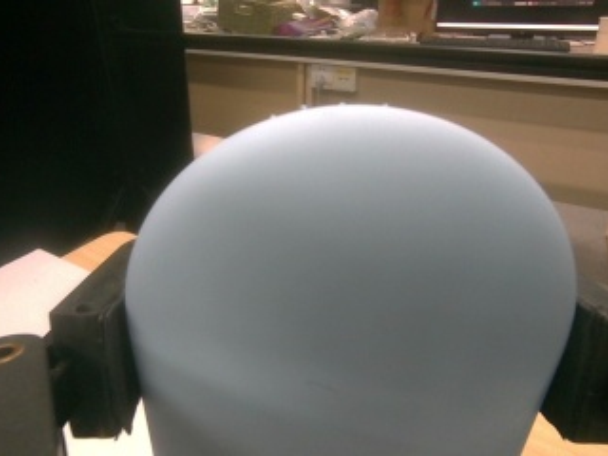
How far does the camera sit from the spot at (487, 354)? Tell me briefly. Somewhere near 6.6 cm.
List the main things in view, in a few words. pale blue dome, black gripper jaws, wall socket, screen, keyboard, cluttered bench
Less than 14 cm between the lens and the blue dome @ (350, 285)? yes
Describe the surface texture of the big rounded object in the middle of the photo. smooth and matte, with a faint dark mark
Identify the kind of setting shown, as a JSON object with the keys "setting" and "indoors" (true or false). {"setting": "cluttered workspace or lab", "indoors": true}
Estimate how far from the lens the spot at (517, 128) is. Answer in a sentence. The depth is 134.7 cm.
